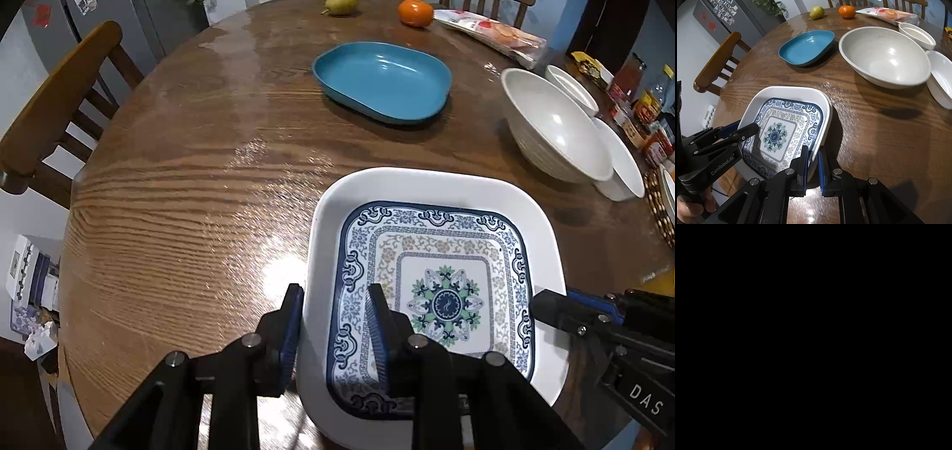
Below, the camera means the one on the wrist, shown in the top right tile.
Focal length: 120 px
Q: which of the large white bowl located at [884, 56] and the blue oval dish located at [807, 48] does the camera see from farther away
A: The blue oval dish
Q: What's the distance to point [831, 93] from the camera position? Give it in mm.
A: Approximately 184 millimetres
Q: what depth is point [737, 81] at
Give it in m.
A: Approximately 0.334 metres
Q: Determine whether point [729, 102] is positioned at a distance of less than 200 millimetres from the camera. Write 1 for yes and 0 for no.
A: 0
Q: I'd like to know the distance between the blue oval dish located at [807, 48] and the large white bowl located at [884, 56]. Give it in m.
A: Approximately 0.183 metres
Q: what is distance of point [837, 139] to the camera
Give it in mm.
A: Approximately 149 millimetres
